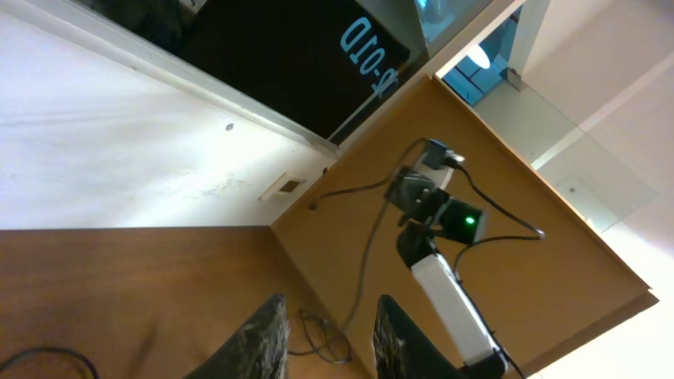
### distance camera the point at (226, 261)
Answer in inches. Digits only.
37.5

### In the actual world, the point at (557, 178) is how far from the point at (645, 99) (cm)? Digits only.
57.0

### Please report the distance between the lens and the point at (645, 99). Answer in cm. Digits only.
177.6

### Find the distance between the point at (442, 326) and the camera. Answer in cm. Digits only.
103.8

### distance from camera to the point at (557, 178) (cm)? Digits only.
191.7

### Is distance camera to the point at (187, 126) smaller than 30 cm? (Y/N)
N

